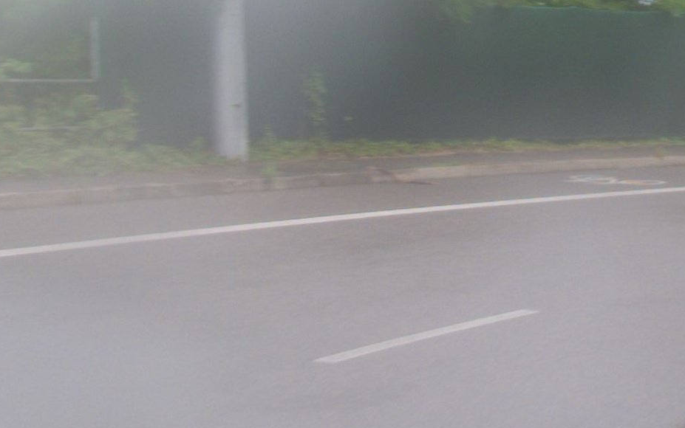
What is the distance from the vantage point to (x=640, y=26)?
109 feet

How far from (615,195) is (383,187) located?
2431 mm

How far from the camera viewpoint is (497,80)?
30.9m

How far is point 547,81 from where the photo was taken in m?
31.6

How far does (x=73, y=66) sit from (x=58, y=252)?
796cm

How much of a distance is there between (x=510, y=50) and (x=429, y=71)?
64.0 inches

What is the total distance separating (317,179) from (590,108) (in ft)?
26.9

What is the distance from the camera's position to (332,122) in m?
28.1

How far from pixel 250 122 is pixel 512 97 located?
19.0ft

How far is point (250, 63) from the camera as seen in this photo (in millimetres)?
26047

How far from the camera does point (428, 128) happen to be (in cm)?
2969

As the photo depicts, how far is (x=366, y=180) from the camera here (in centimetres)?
2584

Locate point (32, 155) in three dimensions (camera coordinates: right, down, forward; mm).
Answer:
(-2885, -544, 23646)

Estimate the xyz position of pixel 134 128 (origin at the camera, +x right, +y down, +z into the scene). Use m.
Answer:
(-2.03, -0.83, 24.74)

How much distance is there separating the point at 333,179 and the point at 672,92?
387 inches

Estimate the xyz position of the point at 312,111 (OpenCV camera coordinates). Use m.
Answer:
(-0.33, -1.13, 27.75)

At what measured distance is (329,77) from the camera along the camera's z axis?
91.9ft

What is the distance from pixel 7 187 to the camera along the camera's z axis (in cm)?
2152
